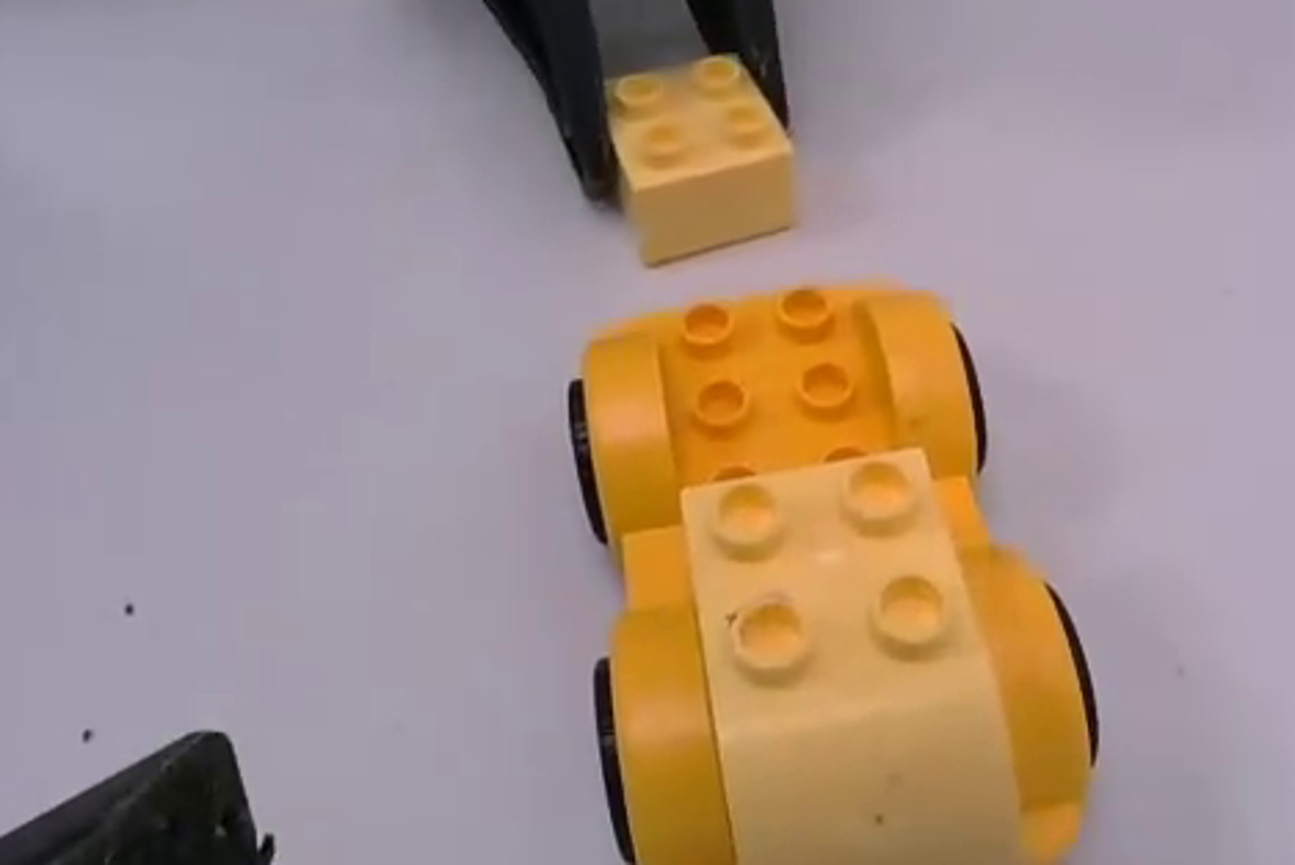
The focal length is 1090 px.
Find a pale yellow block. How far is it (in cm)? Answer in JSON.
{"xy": [702, 145], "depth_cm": 20.7}
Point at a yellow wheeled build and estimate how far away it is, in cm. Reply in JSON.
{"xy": [851, 722], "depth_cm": 11.9}
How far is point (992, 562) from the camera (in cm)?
13.5
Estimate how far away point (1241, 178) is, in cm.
22.2
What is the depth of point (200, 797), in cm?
8.8
